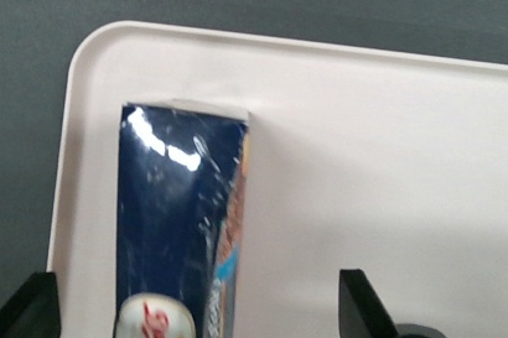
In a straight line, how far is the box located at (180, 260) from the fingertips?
3.3 cm.
